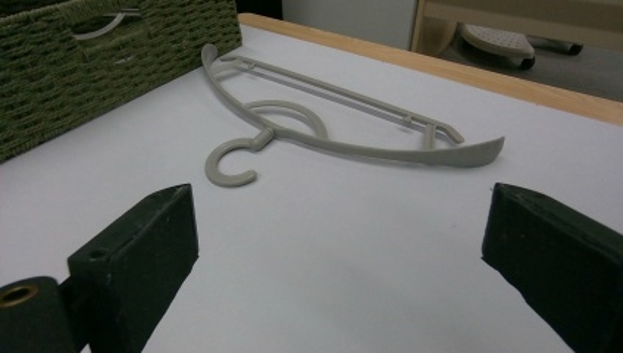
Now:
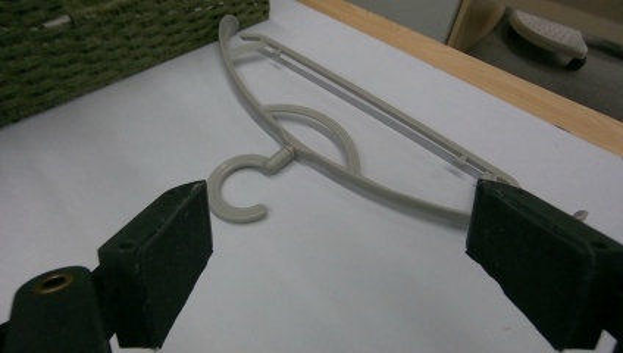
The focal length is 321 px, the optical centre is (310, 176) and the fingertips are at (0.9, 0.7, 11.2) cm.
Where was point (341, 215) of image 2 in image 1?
[316, 170]
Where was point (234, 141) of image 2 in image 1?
[223, 133]
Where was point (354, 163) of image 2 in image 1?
[323, 133]
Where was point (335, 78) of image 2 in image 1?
[303, 78]
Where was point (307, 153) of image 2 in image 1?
[284, 131]
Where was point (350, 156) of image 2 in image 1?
[319, 129]
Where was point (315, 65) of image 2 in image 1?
[284, 71]
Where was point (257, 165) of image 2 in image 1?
[245, 145]
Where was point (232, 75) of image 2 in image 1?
[217, 87]
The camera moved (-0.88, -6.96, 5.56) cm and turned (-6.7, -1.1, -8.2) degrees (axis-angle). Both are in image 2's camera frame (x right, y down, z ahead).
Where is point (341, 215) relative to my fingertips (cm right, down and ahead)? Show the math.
Match in image 1: (316, 170)
Lens distortion: small
Without the rotation = (316, 170) rotated by (6.7, 1.1, 8.2) degrees = (326, 134)
Shift in y = 134 - 215 = -81 px
Pixels from centre = 134 - 176 = -42 px
Depth = (focal length * move down - pixels from centre * move ahead) / shift = (321 * (-6.96) - (-42) * 5.56) / (-81) = (-2234.16 - (-233.52)) / (-81) = -2000.64 / (-81) = 24.7 cm
Right of the camera = (x - centre x) * depth / focal length = (341 - 310) * 24.7 / 321 = 2.4 cm
Down from the camera = (y - centre y) * depth / focal length = (215 - 176) * 24.7 / 321 = 3.0 cm
Offset = (right, down, depth) - fingertips = (2.4, 3.0, 24.7) - (0.9, 0.7, 11.2) = (1.5, 2.3, 13.5) cm
Between the fingers? no
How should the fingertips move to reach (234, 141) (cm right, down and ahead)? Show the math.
Match in image 1: (223, 133)
Lens distortion: small
Without the rotation = (223, 133) rotated by (6.7, 1.1, 8.2) degrees = (237, 83)
Shift in y = 83 - 141 = -58 px
Pixels from centre = 83 - 176 = -93 px
Depth = (focal length * move down - pixels from centre * move ahead) / shift = (321 * (-6.96) - (-93) * 5.56) / (-58) = (-2234.16 - (-517.08)) / (-58) = -1717.08 / (-58) = 29.6 cm
Right of the camera ~ -7.1 cm
Down from the camera ~ -3.1 cm
Offset = (right, down, depth) - fingertips = (-7.1, -3.1, 29.6) - (0.9, 0.7, 11.2) = (-8.0, -3.8, 18.4) cm
Between the fingers? no
